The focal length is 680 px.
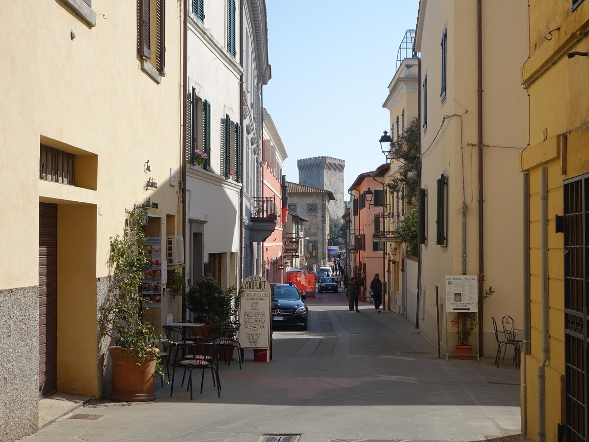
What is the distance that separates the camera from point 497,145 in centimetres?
1348

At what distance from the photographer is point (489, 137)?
1350 cm

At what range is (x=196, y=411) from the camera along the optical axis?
25.7ft

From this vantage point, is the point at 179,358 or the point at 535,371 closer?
the point at 535,371

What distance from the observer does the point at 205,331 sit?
40.5 feet

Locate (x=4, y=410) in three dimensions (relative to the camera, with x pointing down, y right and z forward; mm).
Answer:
(1619, -2484, 5777)

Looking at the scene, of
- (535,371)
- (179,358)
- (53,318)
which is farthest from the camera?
(179,358)

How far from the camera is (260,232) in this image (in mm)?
24328

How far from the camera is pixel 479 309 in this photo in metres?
13.3

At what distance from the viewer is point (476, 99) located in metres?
13.6

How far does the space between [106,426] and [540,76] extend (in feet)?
18.3

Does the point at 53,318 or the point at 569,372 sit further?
the point at 53,318

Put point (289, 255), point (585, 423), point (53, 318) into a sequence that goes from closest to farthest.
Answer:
point (585, 423)
point (53, 318)
point (289, 255)

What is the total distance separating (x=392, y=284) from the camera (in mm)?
33594

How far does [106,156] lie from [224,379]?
3.97 meters

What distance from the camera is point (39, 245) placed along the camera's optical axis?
298 inches

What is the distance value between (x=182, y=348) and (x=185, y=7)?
641 cm

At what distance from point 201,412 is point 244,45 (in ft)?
53.6

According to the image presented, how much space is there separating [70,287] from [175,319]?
15.0ft

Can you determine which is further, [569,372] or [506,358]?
[506,358]

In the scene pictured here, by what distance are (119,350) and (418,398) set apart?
12.8 ft

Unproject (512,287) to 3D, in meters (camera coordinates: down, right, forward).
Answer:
(1.30, 4.29, 13.31)

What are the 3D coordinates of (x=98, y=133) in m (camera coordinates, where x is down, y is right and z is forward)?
(-1.06, -2.38, 8.20)
